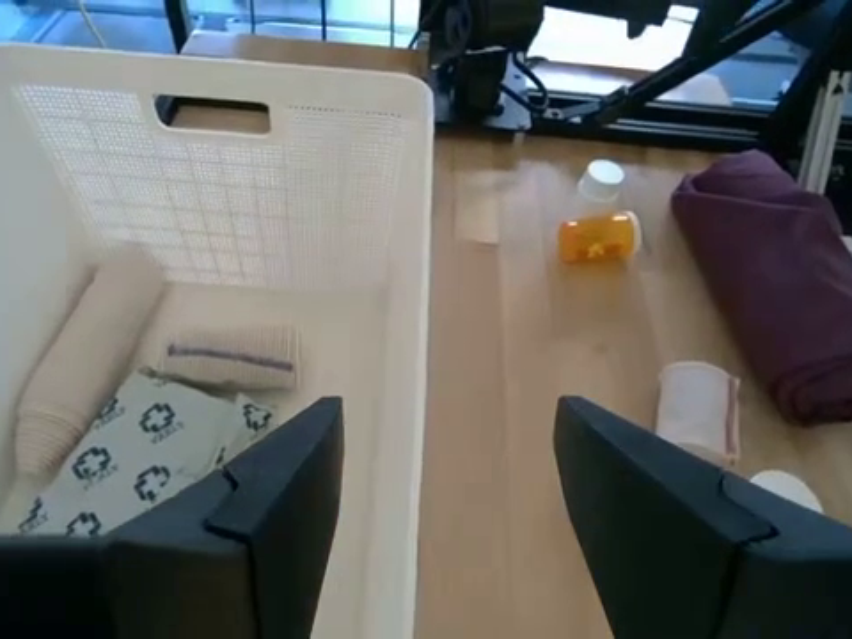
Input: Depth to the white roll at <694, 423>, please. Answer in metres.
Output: 0.44 metres.
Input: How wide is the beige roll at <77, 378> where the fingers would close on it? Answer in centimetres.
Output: 6 centimetres.
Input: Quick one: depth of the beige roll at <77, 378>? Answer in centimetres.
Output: 43 centimetres.
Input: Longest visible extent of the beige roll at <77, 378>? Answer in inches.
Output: 8 inches.
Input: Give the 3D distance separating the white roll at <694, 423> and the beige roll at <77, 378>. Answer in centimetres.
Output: 47 centimetres.
